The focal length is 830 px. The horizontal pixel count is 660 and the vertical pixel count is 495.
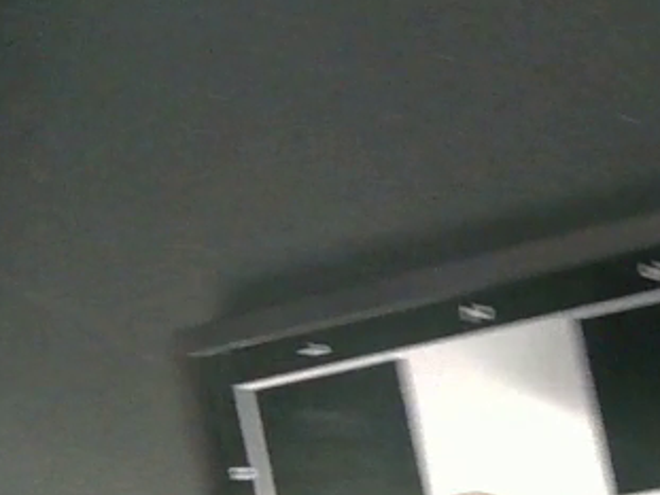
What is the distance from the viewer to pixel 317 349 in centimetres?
15.5

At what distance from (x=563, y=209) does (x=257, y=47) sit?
7.3 cm

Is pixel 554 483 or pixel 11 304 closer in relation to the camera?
pixel 554 483

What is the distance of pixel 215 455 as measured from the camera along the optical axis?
0.162 metres

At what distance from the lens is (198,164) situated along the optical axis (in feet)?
0.606

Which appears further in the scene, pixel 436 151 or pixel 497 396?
pixel 436 151

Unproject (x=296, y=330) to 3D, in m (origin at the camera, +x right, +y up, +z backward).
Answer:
(-0.006, -0.016, -0.157)

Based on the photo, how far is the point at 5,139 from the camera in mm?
204

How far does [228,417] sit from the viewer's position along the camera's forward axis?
0.161m

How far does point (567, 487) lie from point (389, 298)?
0.150 feet

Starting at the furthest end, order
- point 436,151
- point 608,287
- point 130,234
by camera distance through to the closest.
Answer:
point 130,234, point 436,151, point 608,287

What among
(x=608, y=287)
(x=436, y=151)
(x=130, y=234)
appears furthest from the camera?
(x=130, y=234)

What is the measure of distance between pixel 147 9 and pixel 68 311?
6.8 centimetres

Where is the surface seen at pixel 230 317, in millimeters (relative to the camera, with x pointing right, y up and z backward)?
(-21, -15, -180)

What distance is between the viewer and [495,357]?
14.2 cm

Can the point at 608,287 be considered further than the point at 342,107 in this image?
No

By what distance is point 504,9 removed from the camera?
6.33 inches

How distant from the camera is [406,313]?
149 mm

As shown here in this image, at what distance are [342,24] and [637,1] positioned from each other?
58 millimetres

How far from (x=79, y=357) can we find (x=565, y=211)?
0.367 feet

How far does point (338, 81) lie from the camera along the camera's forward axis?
0.173m

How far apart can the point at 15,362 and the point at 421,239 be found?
100 mm

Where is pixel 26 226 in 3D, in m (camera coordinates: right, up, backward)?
(-0.068, 0.004, -0.201)
